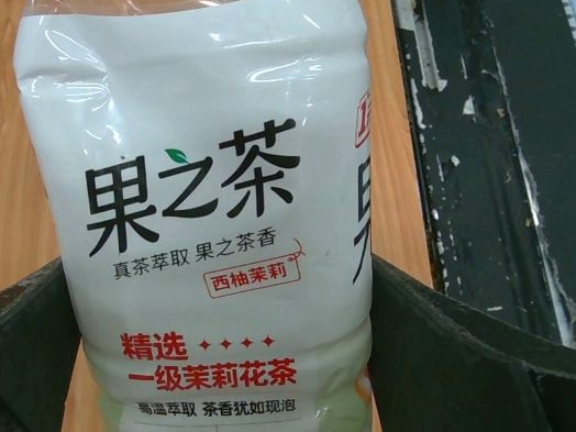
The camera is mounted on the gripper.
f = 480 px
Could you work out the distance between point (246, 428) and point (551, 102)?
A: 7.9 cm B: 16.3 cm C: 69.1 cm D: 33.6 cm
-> D
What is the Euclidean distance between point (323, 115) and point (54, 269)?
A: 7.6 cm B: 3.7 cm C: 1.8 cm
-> A
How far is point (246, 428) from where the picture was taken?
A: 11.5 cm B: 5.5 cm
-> A
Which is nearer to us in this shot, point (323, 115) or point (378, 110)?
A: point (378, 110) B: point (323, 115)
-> B
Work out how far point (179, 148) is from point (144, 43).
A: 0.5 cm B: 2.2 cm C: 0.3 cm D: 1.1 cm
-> B
